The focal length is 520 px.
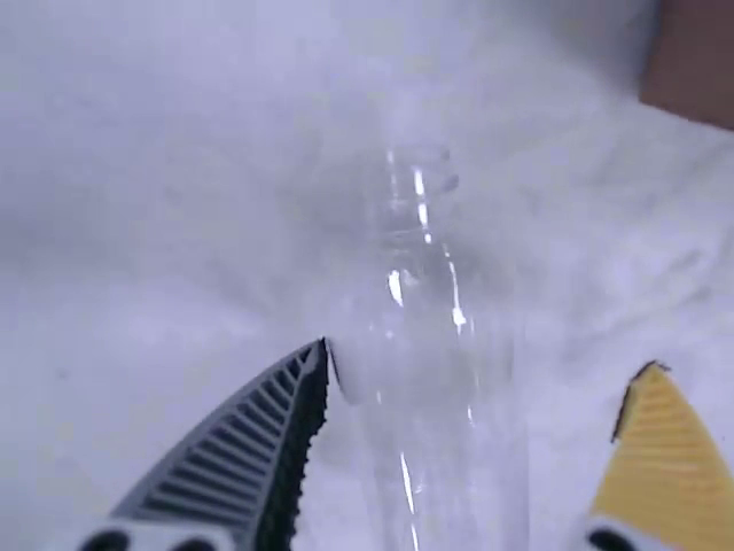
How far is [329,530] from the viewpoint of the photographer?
0.173 meters

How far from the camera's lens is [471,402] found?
0.152m

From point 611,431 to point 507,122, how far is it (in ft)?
0.326

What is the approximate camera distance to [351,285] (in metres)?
0.136

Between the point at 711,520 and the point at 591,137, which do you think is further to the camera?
the point at 591,137

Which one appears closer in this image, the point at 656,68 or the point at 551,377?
the point at 656,68

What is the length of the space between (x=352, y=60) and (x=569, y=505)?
151 mm

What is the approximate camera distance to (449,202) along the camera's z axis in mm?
127

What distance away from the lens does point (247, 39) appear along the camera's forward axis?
0.112m

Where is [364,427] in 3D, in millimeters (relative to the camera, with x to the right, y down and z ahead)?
(-1, 45, 156)

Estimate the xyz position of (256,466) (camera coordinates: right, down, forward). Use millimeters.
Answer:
(-19, 32, 88)

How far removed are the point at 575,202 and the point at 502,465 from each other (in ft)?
0.278

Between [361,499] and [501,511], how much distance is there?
46mm

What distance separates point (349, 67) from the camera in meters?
0.115

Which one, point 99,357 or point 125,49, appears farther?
point 99,357

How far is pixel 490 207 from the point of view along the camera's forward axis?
0.128 m

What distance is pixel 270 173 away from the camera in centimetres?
12.4

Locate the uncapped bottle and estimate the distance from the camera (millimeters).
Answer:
(424,288), 137 millimeters
